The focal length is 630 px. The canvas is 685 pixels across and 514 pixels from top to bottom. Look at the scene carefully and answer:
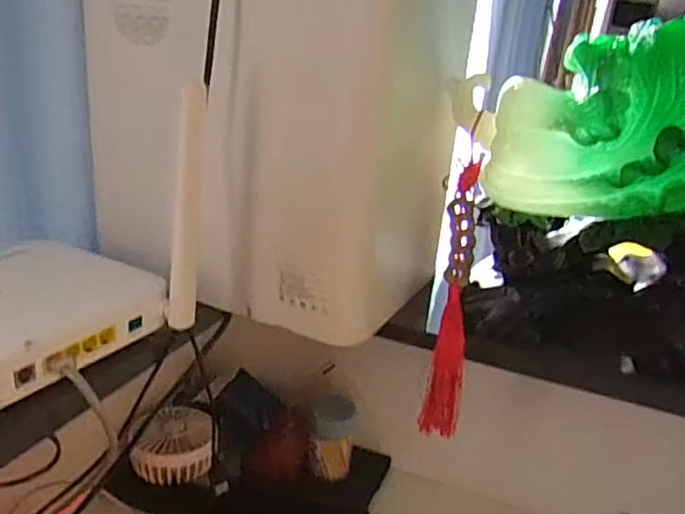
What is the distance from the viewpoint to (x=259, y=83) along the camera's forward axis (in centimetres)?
43.7

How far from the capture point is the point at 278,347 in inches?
31.52

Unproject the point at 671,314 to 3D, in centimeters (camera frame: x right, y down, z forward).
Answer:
(24.9, 4.4, 47.5)

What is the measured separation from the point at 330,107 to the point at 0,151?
11.06 inches

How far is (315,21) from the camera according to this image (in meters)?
0.414

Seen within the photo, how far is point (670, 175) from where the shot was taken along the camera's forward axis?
425 millimetres

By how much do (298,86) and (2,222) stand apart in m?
0.287

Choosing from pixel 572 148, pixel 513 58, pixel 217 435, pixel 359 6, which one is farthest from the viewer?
pixel 513 58

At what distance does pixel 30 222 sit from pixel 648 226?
0.496 meters

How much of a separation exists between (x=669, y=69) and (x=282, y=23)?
249 millimetres

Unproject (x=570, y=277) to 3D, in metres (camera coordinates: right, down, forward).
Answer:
(0.176, 0.016, 0.485)

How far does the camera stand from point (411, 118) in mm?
466

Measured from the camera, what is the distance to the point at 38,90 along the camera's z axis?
1.658 feet

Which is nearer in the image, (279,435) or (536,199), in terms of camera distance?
(536,199)

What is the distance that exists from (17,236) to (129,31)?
0.669 feet

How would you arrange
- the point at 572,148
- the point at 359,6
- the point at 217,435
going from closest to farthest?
the point at 359,6, the point at 572,148, the point at 217,435

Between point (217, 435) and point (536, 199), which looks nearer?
point (536, 199)

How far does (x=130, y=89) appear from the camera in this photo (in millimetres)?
487

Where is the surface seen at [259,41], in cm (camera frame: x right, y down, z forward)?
(-5.6, -14.4, 42.8)

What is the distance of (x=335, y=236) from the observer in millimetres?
453

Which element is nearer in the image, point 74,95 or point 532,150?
point 532,150

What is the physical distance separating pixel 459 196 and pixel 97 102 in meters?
0.302

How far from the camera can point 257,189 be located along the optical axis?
1.520 ft
